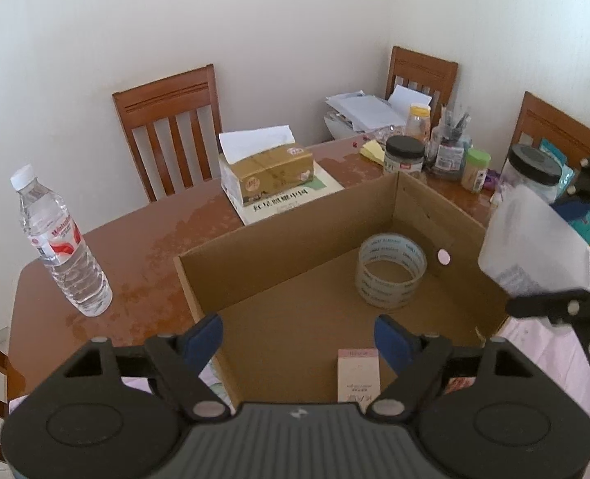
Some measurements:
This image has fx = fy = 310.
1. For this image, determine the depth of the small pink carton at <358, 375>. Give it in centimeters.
26.1 centimeters
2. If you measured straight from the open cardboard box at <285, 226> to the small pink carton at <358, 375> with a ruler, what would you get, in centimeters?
16.8 centimeters
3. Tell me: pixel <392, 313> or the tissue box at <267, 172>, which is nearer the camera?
Pixel <392, 313>
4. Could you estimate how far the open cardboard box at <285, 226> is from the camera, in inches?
12.7 inches
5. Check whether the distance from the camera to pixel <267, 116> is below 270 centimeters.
Yes
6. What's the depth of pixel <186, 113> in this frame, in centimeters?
103.1 centimeters
